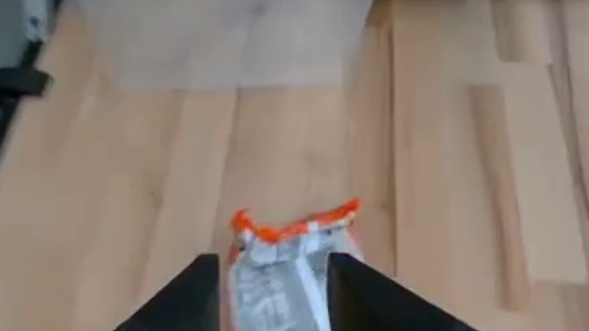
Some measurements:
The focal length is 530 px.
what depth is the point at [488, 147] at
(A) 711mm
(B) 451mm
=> B
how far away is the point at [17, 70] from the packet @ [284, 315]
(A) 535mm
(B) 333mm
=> B
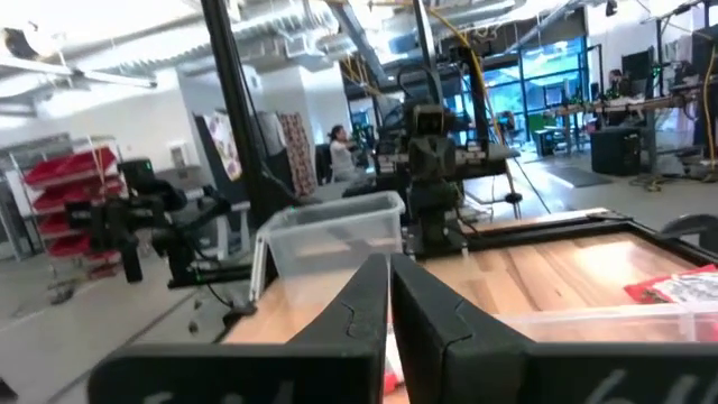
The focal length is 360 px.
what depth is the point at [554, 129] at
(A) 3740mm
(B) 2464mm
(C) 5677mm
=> C
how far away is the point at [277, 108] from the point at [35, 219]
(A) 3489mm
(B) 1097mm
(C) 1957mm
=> A
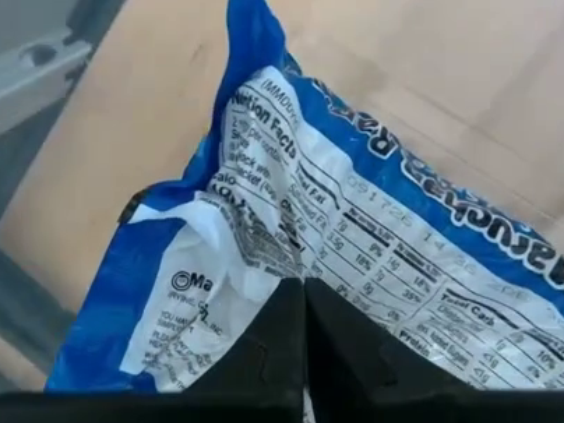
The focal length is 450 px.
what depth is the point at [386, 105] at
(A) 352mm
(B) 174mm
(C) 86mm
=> B
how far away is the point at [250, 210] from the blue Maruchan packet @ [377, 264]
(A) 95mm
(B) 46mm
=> B
